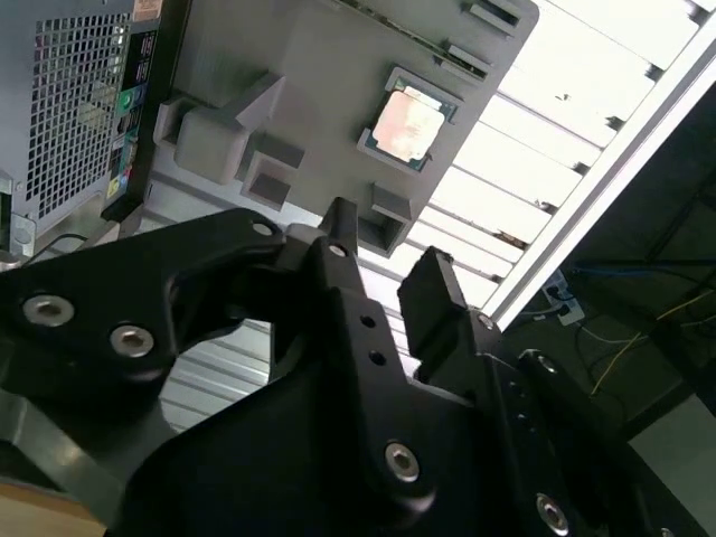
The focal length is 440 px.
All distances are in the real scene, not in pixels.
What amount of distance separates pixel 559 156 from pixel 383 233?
0.505ft

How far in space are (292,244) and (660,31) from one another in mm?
333

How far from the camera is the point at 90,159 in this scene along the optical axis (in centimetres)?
28.0

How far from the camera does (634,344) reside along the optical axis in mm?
1456

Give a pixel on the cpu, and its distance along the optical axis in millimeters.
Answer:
(408, 122), 320 millimeters

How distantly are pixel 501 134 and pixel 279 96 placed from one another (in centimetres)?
17.3

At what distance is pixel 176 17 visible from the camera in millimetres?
296

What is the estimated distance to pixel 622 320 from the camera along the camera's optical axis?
1408 millimetres

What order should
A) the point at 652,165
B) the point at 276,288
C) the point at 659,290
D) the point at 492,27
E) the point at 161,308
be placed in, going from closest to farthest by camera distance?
1. the point at 161,308
2. the point at 276,288
3. the point at 492,27
4. the point at 652,165
5. the point at 659,290

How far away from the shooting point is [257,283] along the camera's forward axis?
10.4cm

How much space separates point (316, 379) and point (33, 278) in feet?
0.16

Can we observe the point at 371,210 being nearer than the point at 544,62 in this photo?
No

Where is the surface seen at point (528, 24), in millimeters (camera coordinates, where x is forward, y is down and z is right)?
(289, -160, 113)

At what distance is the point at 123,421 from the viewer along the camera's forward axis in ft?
0.21

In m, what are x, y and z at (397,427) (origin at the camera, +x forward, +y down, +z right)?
(0.067, 0.025, 0.006)

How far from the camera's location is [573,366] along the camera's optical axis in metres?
1.52

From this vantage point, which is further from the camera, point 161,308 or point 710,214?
point 710,214

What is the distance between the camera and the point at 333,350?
0.269 ft
